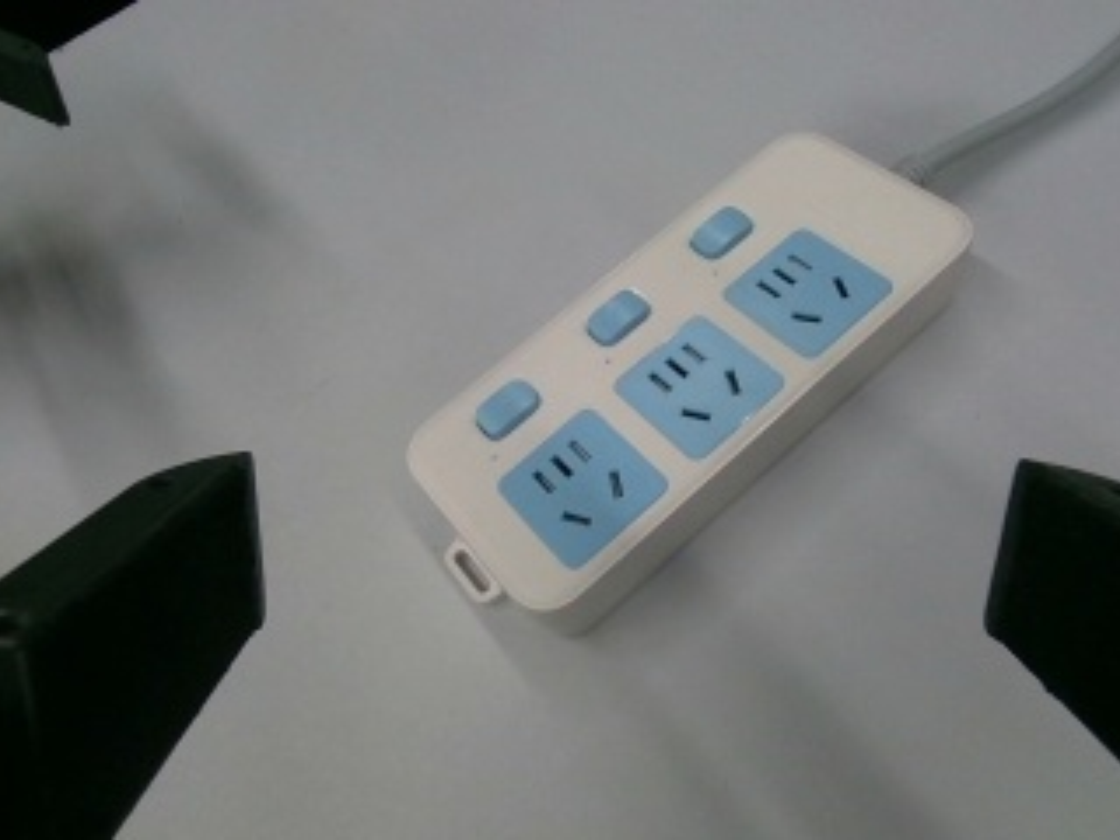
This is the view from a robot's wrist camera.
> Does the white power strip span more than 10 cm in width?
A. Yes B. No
B
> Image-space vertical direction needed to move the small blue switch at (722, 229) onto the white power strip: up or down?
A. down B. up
A
